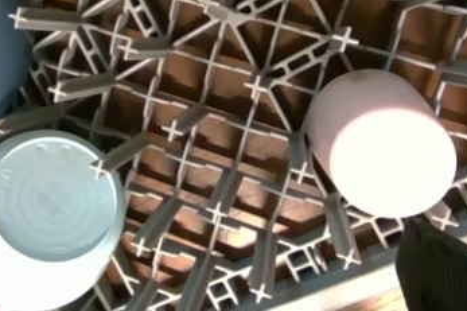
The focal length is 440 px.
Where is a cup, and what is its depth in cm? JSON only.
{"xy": [380, 140], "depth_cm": 20.8}
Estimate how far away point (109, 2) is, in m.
0.333
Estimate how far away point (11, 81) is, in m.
0.301
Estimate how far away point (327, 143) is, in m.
0.227
